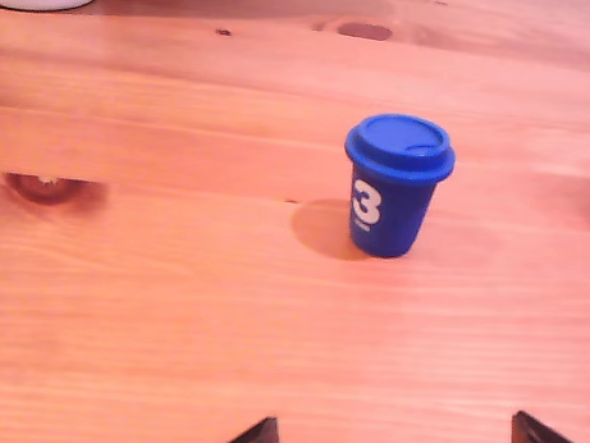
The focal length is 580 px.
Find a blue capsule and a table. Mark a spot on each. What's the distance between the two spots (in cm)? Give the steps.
Blue capsule: at (394, 185), depth ≈ 18.0 cm
Table: at (150, 325), depth ≈ 16.7 cm
Gap in the image plane ≈ 8.3 cm
Depth gap = 18.0 - 16.7 = 1.3 cm
Distance = √(gap in the image plane² + depth gap²) = √(8.3² + 1.3²) = 8.4 cm
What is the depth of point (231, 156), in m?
0.239
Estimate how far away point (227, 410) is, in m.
0.150
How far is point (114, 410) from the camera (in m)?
0.145
